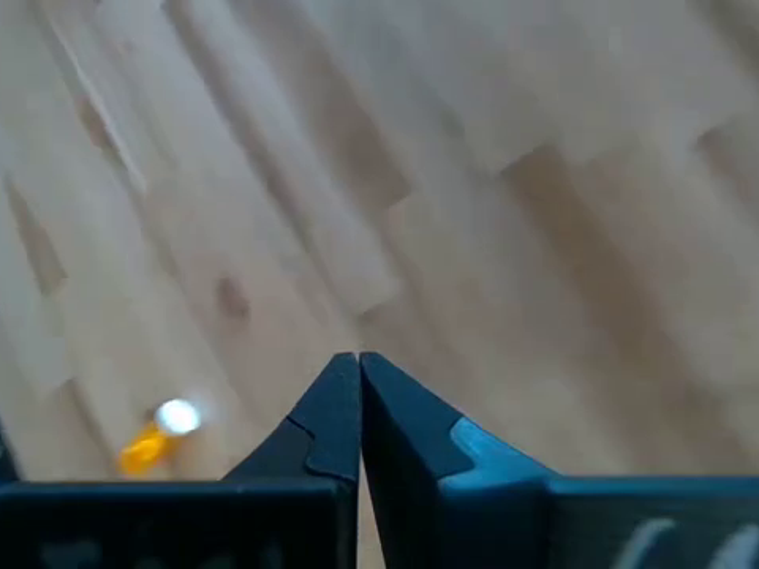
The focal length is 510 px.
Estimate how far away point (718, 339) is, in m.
0.28
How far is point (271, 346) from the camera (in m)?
0.36
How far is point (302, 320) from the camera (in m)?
0.35
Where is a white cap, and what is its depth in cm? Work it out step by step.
Pixel: (176, 416)
Edge pixels: (155, 417), (200, 417)
Size in pixels = 200 - 155 = 45 px
Real size ≈ 3.2 cm
Distance = focal length * real size / size in pixels = 510 * 3.2 / 45 = 36.3 cm
